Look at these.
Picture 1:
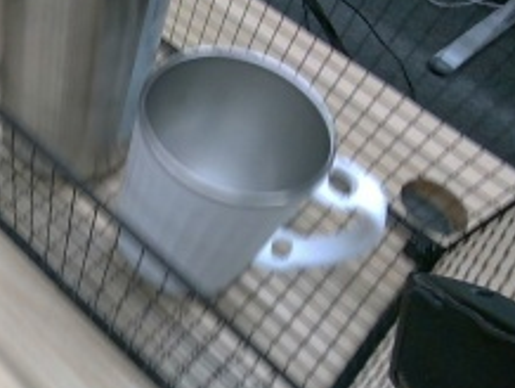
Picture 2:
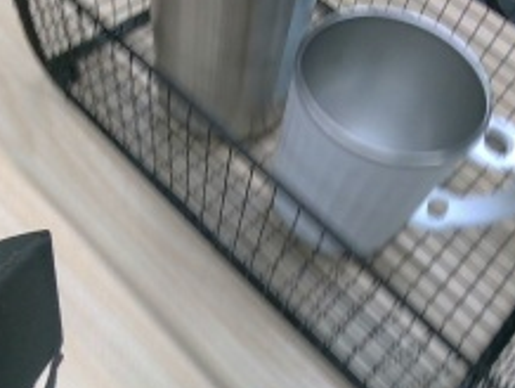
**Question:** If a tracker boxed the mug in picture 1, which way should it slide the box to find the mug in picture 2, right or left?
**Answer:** right

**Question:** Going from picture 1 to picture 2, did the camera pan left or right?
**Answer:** left

